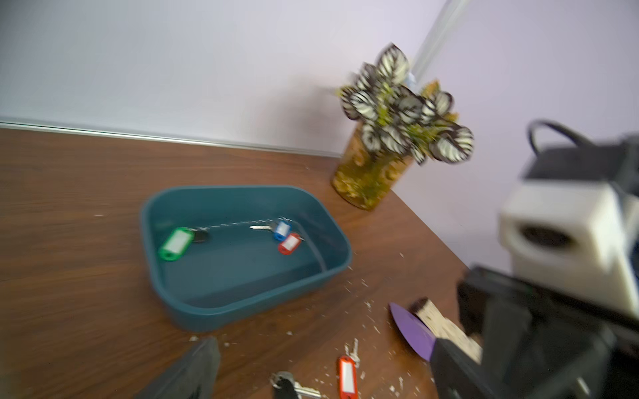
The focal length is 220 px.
[request] What's the camera depth reading for the spot at pixel (396, 35)? Use cm. Reply in plain English.
[reply] About 57.8 cm.
[request] Along the viewing direction, how far away is the spot at pixel (196, 369)? Use cm. Reply in plain English.
[reply] Approximately 7.5 cm.
[request] I'd like to know the distance between the spot at pixel (376, 167) and the spot at pixel (196, 369). Use cm. Reply in plain English.
[reply] 49.0 cm or so.
[request] Of the two, the spot at pixel (287, 154) and the spot at pixel (376, 167), which is closest to the camera? Reply in plain English.
[reply] Going with the spot at pixel (376, 167).
[request] Find the depth of the spot at pixel (440, 209). Use cm. Reply in plain English.
[reply] Looks like 68.5 cm.
